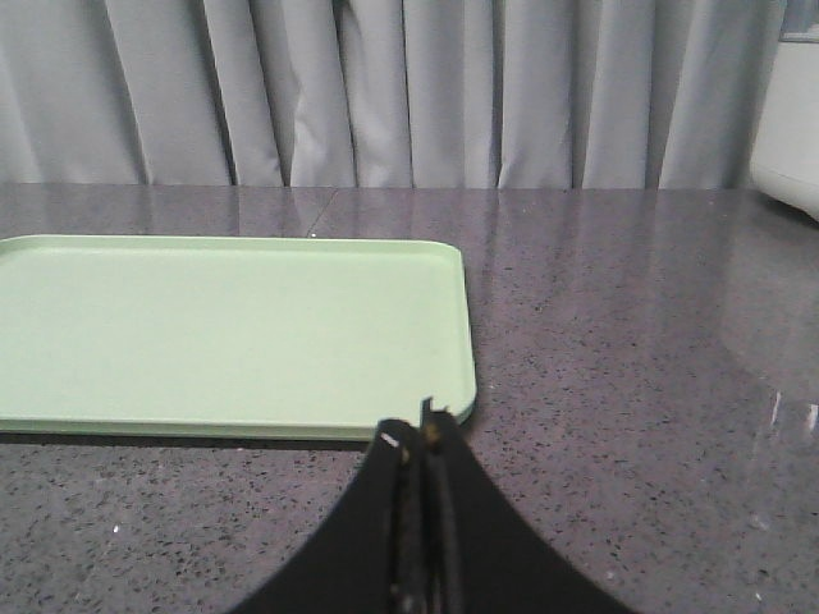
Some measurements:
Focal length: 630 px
Find the left/right offset of the light green tray at (229, 333) relative to the tips of the gripper. A rough figure will do. Answer in a sentence.
The left/right displacement of the light green tray at (229, 333) relative to the tool tip is 11 centimeters to the left.

If the end effector travels 50 centimeters straight along where it's pointed, does it stop short of the light green tray at (229, 333)? Answer yes or no.
No

